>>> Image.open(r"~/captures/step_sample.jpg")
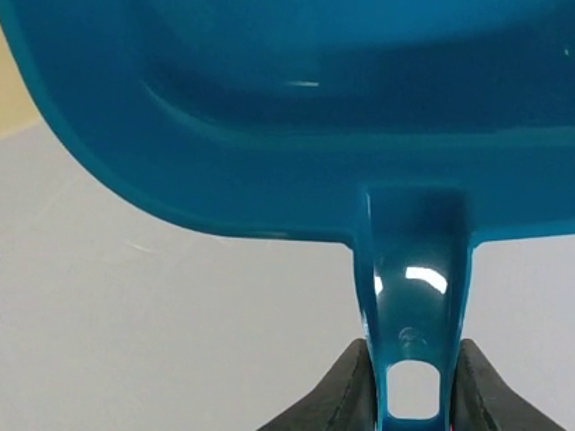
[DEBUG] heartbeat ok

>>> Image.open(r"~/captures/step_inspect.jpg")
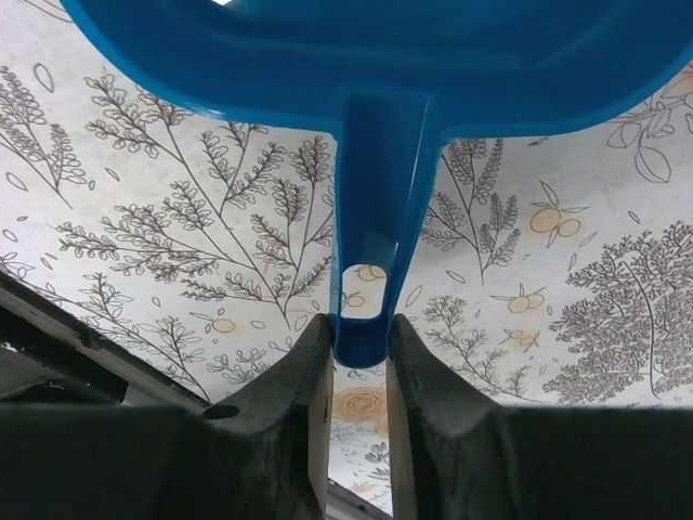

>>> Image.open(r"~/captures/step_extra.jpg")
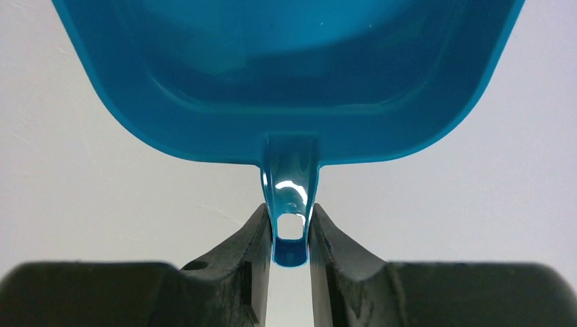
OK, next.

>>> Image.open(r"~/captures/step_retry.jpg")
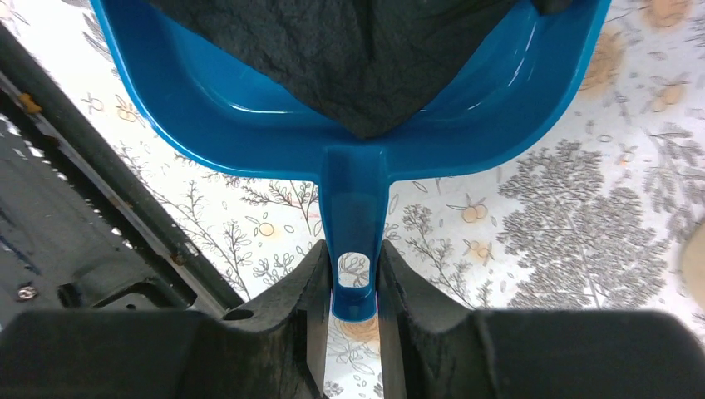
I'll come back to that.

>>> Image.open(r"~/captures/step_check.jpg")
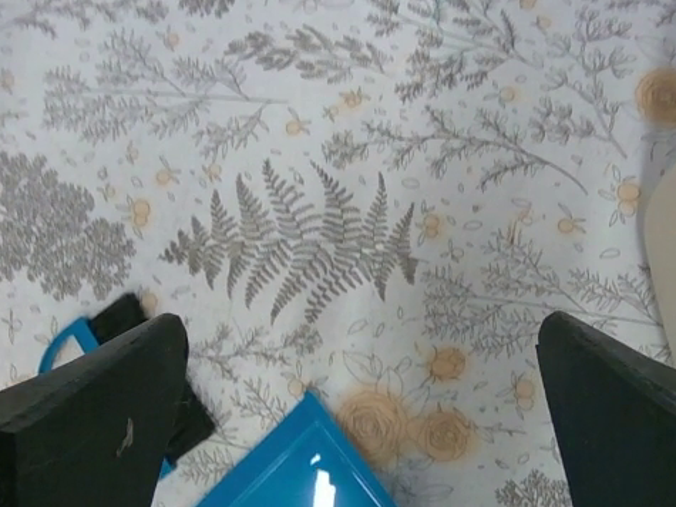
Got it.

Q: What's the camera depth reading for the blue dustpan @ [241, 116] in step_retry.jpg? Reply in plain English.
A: 114 mm.
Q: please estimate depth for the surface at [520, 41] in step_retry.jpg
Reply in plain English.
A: About 102 mm.
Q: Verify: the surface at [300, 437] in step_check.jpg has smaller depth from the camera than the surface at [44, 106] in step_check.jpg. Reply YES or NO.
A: YES
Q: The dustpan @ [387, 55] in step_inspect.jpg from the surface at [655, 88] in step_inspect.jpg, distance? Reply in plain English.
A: 51 mm or so.
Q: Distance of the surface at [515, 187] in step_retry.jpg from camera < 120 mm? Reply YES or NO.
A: NO
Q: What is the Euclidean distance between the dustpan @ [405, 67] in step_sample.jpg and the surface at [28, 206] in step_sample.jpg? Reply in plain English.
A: Roughly 201 mm in a straight line.
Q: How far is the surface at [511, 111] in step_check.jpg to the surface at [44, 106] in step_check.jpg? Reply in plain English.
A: Best guess: 307 mm.
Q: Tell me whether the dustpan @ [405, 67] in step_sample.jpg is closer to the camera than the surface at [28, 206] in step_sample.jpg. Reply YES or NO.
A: YES
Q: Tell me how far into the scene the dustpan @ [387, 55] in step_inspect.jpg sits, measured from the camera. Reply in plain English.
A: I'd estimate 98 mm.
